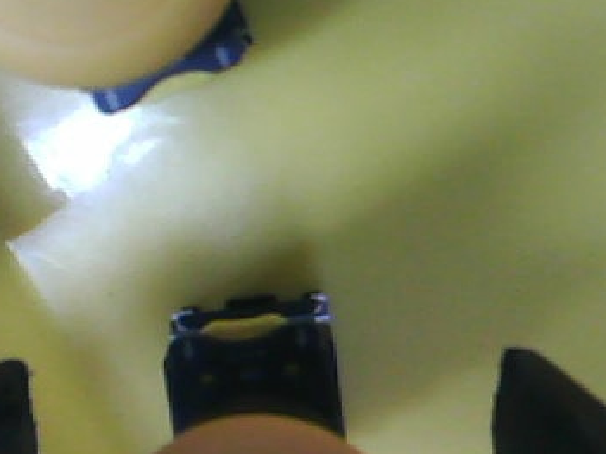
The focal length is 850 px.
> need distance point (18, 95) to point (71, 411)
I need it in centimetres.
About 6.5cm
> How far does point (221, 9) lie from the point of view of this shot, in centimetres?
About 9.9cm
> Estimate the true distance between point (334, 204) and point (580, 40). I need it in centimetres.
About 6.0cm
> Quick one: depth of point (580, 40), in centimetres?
About 17.4cm
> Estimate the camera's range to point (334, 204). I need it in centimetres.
About 17.7cm
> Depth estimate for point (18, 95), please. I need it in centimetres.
About 16.9cm
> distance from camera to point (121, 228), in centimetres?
About 17.5cm
